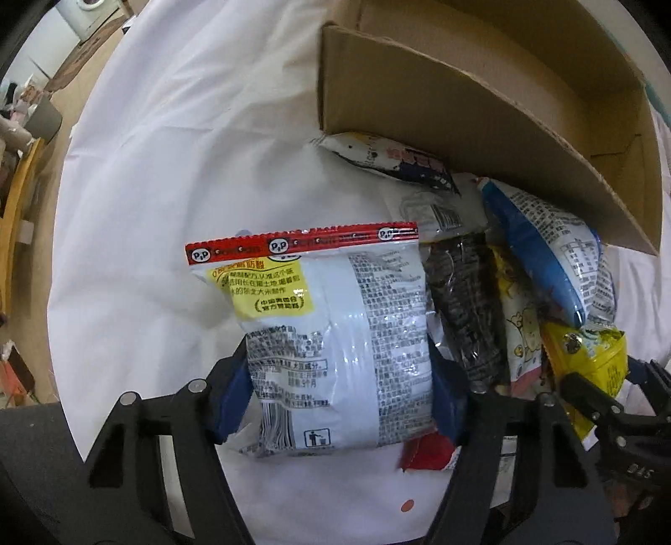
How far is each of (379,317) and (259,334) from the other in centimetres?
4.0

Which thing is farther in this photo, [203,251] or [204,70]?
[204,70]

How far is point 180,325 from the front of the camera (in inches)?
4.18

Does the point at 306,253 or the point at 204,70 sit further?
the point at 204,70

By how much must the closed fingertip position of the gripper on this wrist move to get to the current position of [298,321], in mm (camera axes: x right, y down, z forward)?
(-12, -18, -51)

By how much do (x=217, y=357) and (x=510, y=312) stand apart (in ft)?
0.486

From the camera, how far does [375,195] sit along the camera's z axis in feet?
0.404

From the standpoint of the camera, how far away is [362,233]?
0.315 ft

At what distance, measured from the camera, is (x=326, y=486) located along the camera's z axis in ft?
0.344

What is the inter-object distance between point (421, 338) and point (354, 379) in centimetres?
2.7

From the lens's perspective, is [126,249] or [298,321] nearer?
[298,321]

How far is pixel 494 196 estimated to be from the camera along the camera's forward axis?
4.59 inches

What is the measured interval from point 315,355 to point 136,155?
14.9 centimetres

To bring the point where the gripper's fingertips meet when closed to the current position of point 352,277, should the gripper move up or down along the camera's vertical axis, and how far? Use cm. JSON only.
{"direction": "up", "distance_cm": 3.2}

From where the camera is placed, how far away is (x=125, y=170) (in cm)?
10.6

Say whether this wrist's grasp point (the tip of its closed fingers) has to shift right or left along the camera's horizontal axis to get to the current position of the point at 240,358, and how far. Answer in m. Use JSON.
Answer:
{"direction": "left", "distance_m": 0.035}

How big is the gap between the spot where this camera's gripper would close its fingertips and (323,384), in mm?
54

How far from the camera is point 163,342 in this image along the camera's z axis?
0.104m

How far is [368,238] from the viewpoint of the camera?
0.097 metres

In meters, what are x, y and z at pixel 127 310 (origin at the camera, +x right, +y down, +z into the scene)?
(-0.110, 0.022, 0.102)

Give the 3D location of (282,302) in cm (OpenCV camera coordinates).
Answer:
(-1.8, 1.1, 8.2)

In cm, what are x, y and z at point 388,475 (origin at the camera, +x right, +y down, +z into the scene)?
(2.9, 11.6, 10.9)

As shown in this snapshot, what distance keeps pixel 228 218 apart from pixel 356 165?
67mm

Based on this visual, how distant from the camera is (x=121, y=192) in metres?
0.105

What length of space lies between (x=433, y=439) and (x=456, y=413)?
72mm
